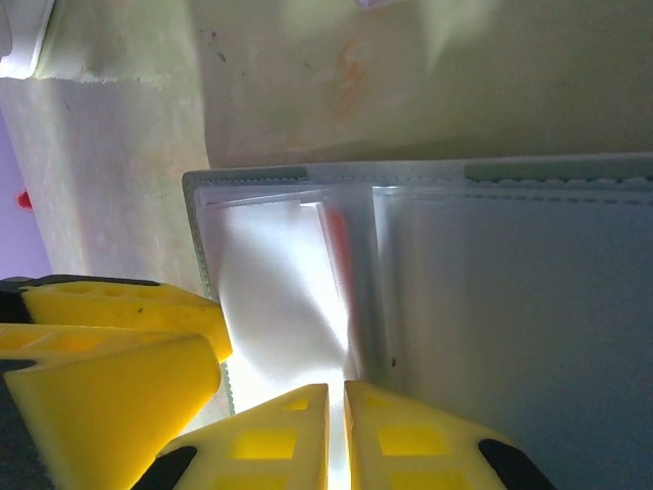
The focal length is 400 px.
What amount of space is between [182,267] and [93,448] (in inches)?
4.18

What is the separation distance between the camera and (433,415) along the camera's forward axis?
72 mm

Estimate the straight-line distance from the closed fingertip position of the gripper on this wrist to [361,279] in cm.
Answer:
3.0

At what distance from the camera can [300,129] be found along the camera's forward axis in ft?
0.318

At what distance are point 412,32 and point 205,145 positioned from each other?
0.085 m

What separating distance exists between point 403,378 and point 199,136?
0.101 m

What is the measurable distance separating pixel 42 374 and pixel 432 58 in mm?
89

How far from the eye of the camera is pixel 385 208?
81 mm

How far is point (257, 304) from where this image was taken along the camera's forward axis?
0.406 ft

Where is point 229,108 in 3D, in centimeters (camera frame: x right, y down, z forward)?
(-3.0, -4.0, 11.7)

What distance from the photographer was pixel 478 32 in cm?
6.1

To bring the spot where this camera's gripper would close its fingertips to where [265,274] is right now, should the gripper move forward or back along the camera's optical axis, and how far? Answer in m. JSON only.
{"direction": "forward", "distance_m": 0.024}

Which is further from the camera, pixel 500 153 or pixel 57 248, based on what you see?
pixel 57 248

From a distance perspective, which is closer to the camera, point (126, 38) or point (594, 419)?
point (594, 419)

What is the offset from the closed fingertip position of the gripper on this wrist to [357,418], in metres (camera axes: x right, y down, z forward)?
(0.003, -0.005, -0.021)

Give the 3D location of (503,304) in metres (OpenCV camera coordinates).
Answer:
(0.029, 0.010, 0.066)

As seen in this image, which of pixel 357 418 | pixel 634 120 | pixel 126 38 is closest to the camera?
pixel 634 120

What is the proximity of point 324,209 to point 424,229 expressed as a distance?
27 millimetres

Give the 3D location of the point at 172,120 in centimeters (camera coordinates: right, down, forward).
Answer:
(-5.8, -4.6, 14.6)

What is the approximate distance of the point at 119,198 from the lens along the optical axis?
0.710 feet

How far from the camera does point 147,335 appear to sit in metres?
0.093

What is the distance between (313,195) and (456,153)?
0.036 m

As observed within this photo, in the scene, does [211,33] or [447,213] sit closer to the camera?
[447,213]

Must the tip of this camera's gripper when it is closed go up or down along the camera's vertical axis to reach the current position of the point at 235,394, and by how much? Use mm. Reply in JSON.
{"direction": "down", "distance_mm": 21}

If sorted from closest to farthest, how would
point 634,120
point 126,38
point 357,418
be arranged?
point 634,120 → point 357,418 → point 126,38

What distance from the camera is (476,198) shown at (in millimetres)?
66

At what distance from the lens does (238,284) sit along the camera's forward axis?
129mm
